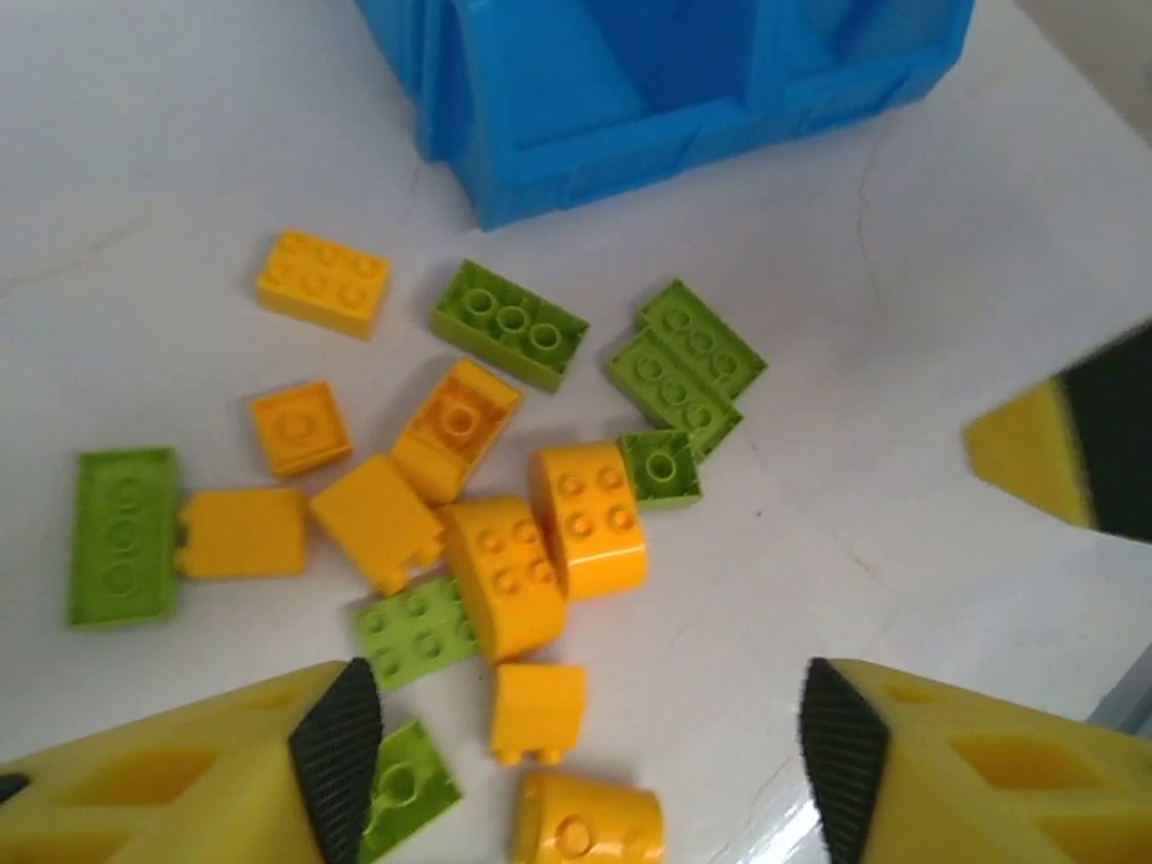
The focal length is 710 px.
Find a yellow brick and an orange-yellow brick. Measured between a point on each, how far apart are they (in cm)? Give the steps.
Yellow brick: pixel (314, 279), depth ≈ 29.5 cm
Orange-yellow brick: pixel (582, 490), depth ≈ 26.8 cm
Difference in the image plane ≈ 14.1 cm
Depth difference = 29.5 - 26.8 = 2.7 cm
Distance = √(difference in the image plane² + depth difference²) = √(14.1² + 2.7²) = 14.4 cm
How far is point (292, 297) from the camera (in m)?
0.29
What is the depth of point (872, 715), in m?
0.07
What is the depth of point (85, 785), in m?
0.06
